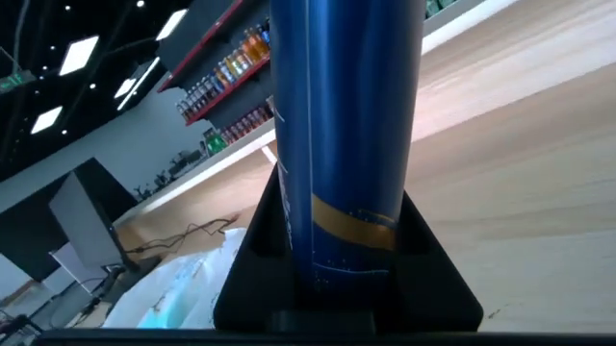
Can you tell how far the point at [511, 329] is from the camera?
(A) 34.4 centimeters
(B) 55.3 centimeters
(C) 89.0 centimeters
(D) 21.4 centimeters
(D)
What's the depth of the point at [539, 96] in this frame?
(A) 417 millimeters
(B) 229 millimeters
(A)
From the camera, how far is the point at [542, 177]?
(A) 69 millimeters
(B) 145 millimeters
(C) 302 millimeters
(C)
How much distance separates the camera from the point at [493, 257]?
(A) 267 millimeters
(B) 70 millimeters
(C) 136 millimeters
(A)
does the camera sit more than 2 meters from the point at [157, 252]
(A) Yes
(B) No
(B)
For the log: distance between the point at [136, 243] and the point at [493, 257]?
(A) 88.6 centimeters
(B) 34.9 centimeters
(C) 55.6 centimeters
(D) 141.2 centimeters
(D)
